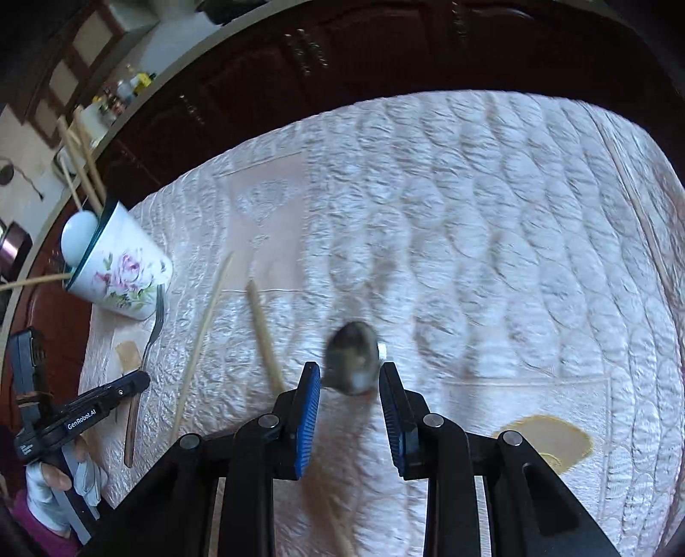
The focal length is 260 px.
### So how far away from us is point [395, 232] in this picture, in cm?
16.6 cm

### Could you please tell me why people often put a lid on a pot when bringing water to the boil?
A lid keeps heat and steam in, so the water boils sooner and less energy is used.

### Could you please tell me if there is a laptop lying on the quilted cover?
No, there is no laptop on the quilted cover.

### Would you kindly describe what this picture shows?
A black two-fingered gripper with blue pads reaches over a pale quilted cover holding a spoon, a fork, wooden sticks and a flower-patterned container, while a gloved hand holds another black device at the left and dark cabinets stand behind.

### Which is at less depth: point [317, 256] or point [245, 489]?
Point [245, 489]

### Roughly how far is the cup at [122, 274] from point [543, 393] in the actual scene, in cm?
34.0 cm

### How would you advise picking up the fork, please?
Grip the fork gently around the middle of its handle and lift it slowly, keeping clear of the tines.

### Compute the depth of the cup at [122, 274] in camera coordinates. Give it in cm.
19.1 cm

